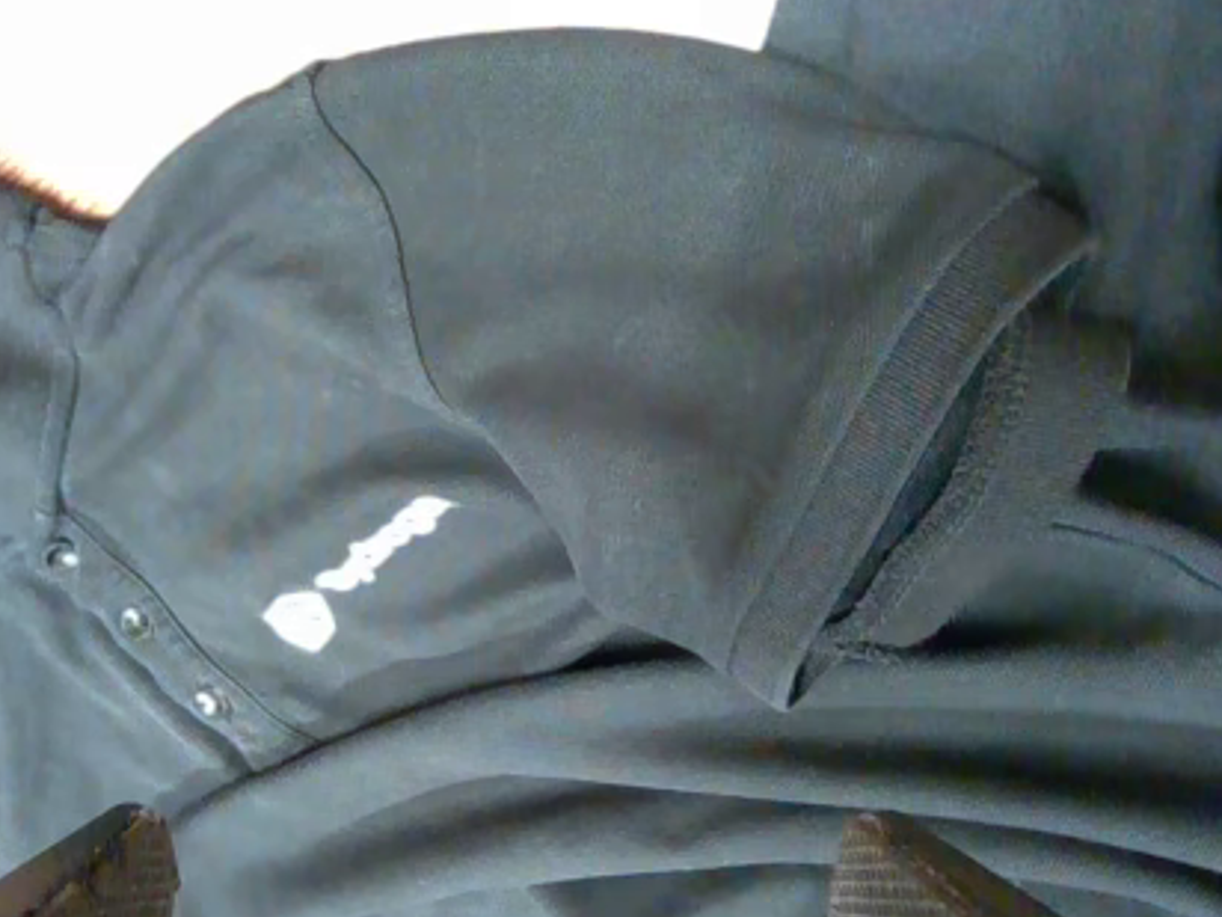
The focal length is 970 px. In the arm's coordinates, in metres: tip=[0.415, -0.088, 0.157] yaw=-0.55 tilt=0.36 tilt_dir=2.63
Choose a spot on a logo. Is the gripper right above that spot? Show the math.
Logo: pixel (363, 571)
Spot straight below the gripper: (743, 385)
Gap right in the picture ≈ -0.110 m
Gap up in the picture ≈ -0.075 m
Picture right, in the arm's axes = (cos(yaw), sin(yaw)) = (cos(-0.55), sin(-0.55)) = (0.853, -0.523)
Picture up, in the arm's axes = (-sin(yaw), cos(yaw)) = (0.523, 0.853)
Move = gap right × picture right + gap up × picture up = -0.110 × (0.853, -0.523) + (-0.075) × (0.523, 0.853) = (-0.133, -0.006) m
New position = tip + move = (0.415, -0.088) + (-0.133, -0.006) = (0.282, -0.094) m
Length of the move = √((-0.133)² + (-0.006)²) = 0.133 m
Lined up (within 0.02 m)? 0.133 ≥ 0.02, so no
